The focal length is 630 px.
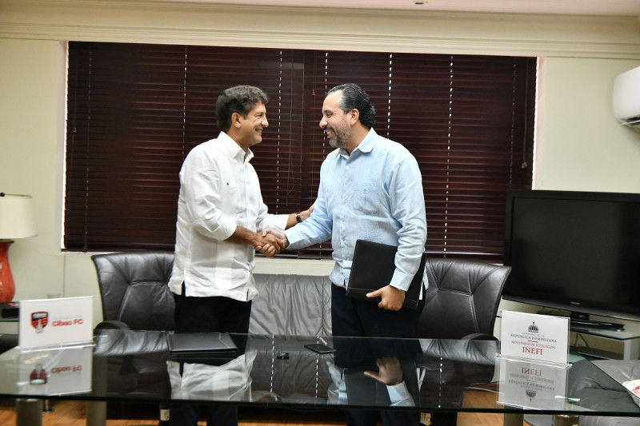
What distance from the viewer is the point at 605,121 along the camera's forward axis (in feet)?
14.1

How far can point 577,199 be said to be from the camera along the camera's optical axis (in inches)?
154

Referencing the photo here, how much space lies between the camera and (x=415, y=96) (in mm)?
4449

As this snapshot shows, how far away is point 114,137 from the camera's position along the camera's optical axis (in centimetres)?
437

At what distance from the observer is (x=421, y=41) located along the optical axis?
14.1ft

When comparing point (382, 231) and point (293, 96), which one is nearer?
point (382, 231)

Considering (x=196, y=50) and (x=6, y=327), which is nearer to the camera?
(x=6, y=327)

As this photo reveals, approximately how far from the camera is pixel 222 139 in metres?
2.72

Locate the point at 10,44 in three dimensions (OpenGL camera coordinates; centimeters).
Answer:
(-207, 113, -421)

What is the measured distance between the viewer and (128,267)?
3908 millimetres

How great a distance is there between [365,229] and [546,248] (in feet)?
6.28

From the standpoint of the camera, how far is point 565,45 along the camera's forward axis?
168 inches

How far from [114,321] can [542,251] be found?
2625 millimetres

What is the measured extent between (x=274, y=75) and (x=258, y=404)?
317 centimetres

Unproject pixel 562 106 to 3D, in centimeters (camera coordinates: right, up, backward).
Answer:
(165, 73, -430)

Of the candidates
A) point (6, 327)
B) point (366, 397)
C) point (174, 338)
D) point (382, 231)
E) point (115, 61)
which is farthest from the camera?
point (115, 61)

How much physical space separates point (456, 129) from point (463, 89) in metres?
0.29

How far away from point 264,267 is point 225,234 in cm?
177

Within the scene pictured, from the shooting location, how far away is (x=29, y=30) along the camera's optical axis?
4203mm

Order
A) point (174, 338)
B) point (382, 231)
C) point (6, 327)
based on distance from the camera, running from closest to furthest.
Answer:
point (174, 338)
point (382, 231)
point (6, 327)

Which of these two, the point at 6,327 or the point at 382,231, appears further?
the point at 6,327

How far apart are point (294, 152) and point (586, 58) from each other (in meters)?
2.09

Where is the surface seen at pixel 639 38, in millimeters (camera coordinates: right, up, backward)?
(2170, 1184, -4270)
